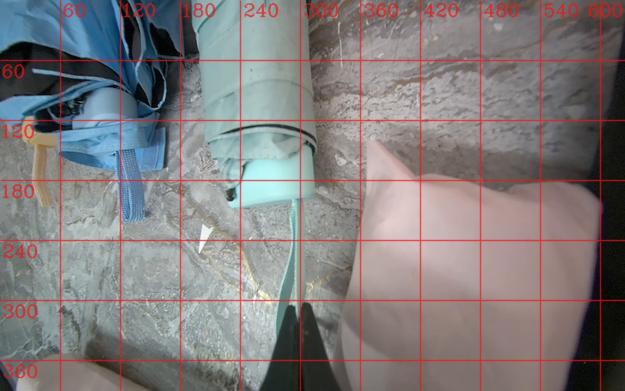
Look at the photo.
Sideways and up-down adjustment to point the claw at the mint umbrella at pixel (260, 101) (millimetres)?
The gripper is lined up with the mint umbrella at pixel (260, 101) once it moves 18 mm left and 79 mm up.
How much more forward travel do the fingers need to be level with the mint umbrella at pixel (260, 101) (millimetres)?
Along where the gripper points, the separation between its tips and the mint umbrella at pixel (260, 101) is 36 mm.
